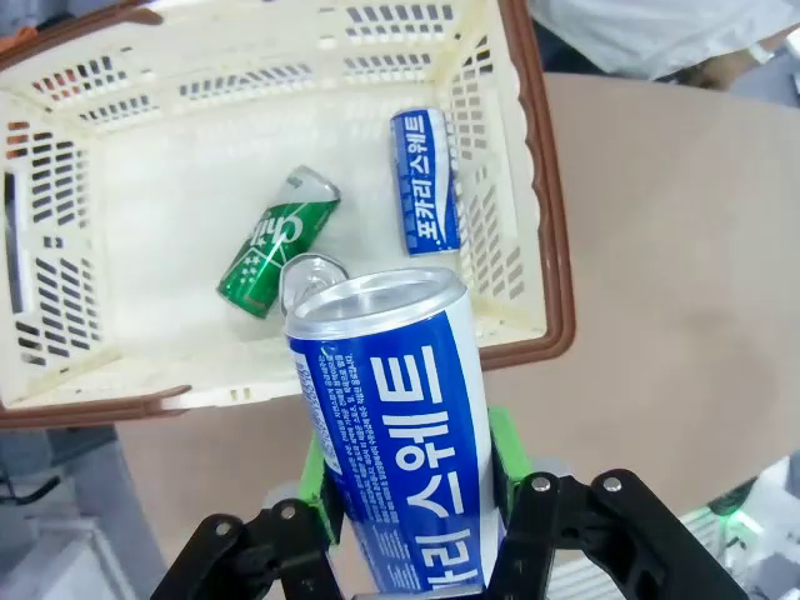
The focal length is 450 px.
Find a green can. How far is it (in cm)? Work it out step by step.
Position in the image: (275, 241)
Opposite edges: (238, 306), (322, 176)
Span in pixels = √((322 - 238)² + (306 - 176)²) = 155 px
True span ≈ 13.1 cm
Distance from the camera = focal length × true span / span in pixels = 450 × 13.1 / 155 = 38.0 cm
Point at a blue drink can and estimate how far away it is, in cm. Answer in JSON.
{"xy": [394, 425], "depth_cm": 11.4}
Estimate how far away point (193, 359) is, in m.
0.362
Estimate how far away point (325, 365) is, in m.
0.113
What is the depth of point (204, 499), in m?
0.436
